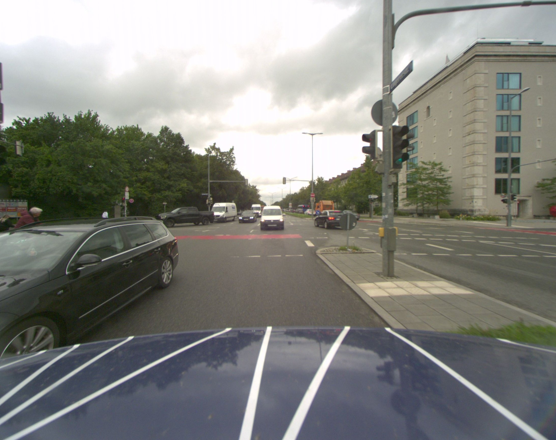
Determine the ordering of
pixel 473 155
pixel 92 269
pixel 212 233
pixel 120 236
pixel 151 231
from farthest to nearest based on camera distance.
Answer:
pixel 473 155 → pixel 212 233 → pixel 151 231 → pixel 120 236 → pixel 92 269

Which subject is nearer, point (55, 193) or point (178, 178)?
point (55, 193)

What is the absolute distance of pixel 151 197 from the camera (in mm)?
36020

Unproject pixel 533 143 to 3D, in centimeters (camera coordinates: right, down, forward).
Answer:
(3438, -1026, 3201)

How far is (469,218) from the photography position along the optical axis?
29624 millimetres

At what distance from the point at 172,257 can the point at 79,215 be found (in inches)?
1395

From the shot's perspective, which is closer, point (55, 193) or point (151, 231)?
point (151, 231)

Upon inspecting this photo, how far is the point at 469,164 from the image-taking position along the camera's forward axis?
32.7 metres

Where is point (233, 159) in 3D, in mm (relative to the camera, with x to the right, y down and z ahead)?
(-8610, -11532, 43112)

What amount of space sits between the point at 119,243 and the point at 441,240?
14936 millimetres

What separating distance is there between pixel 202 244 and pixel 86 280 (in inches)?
351

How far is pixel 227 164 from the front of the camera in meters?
42.9

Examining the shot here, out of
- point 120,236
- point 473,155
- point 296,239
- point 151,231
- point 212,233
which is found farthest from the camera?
point 473,155

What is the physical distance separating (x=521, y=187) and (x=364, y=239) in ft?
112

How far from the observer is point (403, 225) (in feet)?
88.2

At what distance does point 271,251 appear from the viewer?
932cm

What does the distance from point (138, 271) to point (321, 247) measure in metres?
7.51

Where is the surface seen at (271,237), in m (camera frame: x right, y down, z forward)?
(-0.42, 1.05, 13.85)

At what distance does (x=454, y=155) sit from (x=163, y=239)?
42852mm

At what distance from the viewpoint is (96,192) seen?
27.6m

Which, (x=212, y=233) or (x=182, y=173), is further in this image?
(x=182, y=173)

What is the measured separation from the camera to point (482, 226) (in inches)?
979

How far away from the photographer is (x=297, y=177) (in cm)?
6345
